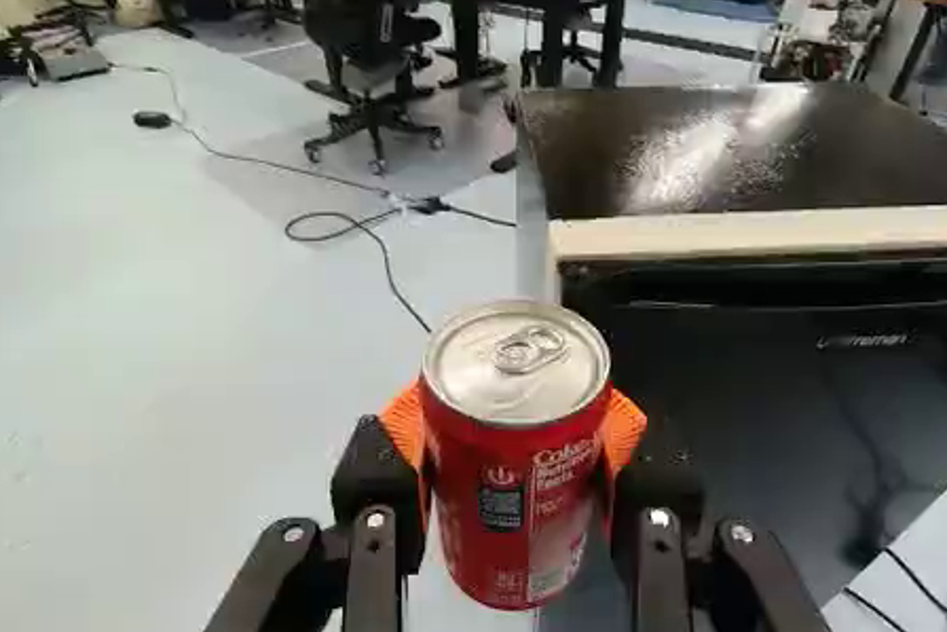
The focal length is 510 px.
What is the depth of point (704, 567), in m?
0.121
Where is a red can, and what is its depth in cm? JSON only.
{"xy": [516, 392], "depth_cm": 14.5}
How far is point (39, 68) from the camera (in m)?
3.327
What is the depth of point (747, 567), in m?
0.114
